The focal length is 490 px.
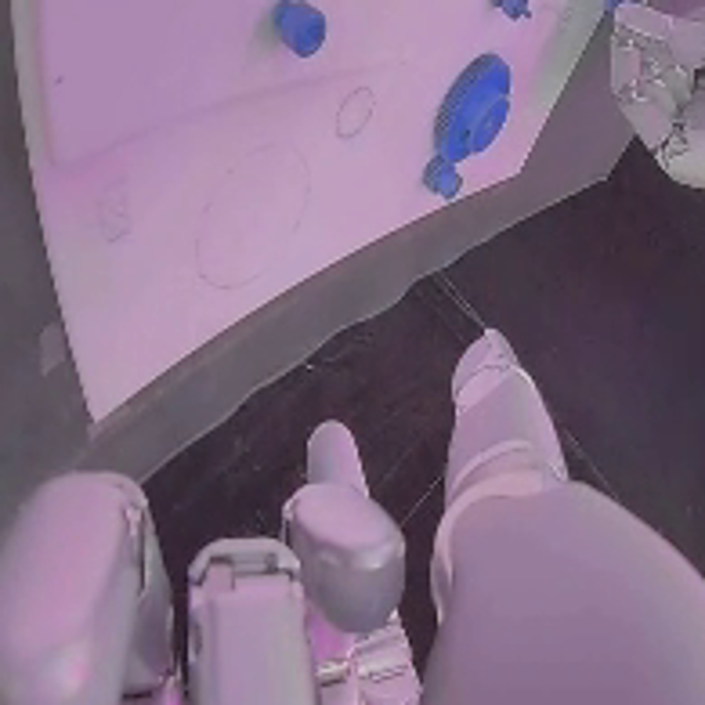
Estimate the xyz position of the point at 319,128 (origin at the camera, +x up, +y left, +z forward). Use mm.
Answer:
(83, 17, 225)

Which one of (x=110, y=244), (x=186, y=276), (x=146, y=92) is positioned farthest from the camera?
(x=186, y=276)

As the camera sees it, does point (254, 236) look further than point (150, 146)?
Yes

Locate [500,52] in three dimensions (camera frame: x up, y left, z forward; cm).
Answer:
(15.7, -8.3, 29.0)

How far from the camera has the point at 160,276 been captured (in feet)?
0.67

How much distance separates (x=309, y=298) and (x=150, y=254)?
135mm

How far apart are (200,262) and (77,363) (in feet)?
0.20

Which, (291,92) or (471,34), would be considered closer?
(291,92)

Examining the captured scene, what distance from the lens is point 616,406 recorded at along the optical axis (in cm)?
92.4

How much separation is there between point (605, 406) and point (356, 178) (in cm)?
85.9

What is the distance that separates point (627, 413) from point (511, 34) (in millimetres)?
832

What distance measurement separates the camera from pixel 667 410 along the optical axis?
0.88 m

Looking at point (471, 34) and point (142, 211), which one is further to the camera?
point (471, 34)

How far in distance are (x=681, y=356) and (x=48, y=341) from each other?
103.5cm

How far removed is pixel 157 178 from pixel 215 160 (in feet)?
0.08

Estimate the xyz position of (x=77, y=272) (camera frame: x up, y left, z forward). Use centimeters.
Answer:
(2.8, 9.9, 17.0)

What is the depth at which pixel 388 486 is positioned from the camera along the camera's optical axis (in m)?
0.85

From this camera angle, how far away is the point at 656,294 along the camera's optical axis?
0.87 m

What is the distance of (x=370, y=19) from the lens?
7.83 inches

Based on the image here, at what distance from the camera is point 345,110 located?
0.23 meters

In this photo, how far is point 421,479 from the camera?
2.869 feet

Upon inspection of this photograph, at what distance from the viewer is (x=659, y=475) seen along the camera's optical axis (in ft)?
2.92

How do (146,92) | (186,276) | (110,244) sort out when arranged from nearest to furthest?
1. (146,92)
2. (110,244)
3. (186,276)
